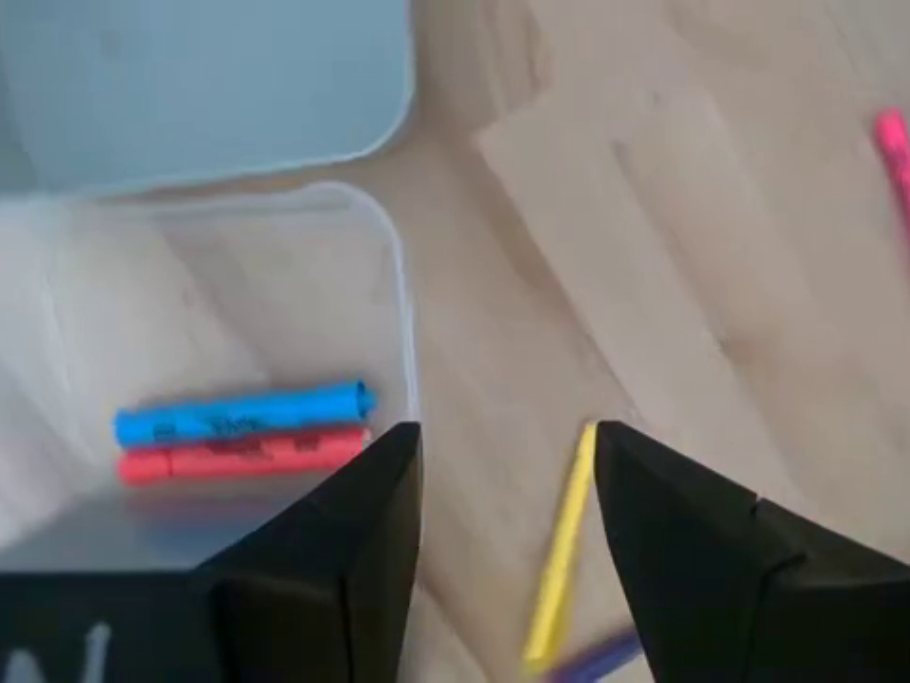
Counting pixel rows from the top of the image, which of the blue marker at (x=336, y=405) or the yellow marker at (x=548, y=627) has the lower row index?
The blue marker.
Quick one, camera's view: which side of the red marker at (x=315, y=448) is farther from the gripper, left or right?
Left.
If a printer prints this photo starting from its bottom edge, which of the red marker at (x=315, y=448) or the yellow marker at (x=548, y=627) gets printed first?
The yellow marker.
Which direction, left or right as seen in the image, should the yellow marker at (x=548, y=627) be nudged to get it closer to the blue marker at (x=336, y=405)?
Left.
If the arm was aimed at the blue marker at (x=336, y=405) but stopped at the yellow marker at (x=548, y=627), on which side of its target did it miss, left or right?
Right.
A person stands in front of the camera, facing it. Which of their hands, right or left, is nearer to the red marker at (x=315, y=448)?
Right.
